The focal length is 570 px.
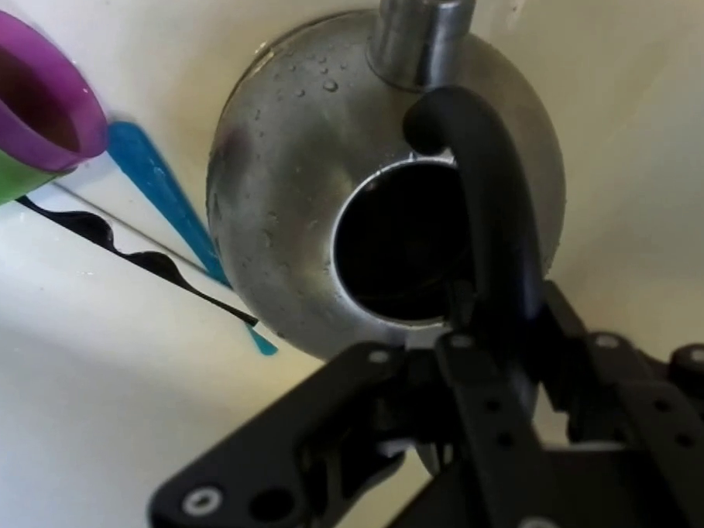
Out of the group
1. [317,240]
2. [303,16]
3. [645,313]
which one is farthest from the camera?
[645,313]

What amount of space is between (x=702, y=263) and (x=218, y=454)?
33.0cm

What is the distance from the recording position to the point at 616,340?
0.414ft

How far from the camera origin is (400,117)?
24.2cm

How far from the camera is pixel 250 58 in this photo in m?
0.32

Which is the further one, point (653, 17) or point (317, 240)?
point (653, 17)

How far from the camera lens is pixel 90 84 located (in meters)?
0.32

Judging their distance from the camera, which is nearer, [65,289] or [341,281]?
[341,281]

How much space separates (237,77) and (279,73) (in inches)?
2.39

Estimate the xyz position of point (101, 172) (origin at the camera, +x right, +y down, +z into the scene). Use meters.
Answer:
(-0.141, -0.052, 0.334)

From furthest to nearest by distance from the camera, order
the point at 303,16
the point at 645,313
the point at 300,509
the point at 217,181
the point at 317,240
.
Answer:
the point at 645,313 > the point at 303,16 > the point at 217,181 > the point at 317,240 > the point at 300,509

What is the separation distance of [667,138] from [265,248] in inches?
10.75

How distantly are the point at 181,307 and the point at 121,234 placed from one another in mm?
59

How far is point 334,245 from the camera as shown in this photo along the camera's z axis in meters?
0.26

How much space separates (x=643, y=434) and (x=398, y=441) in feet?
0.17

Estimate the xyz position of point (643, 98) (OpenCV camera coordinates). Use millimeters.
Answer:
(190, -108, 356)

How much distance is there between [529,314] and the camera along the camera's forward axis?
14.0cm

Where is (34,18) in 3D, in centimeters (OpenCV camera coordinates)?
(-16.1, -12.5, 30.2)

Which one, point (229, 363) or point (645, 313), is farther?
point (229, 363)

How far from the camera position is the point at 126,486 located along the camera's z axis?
0.31 m

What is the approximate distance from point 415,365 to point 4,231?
0.998 ft

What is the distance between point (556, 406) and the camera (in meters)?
0.13

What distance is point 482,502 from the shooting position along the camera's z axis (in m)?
0.07
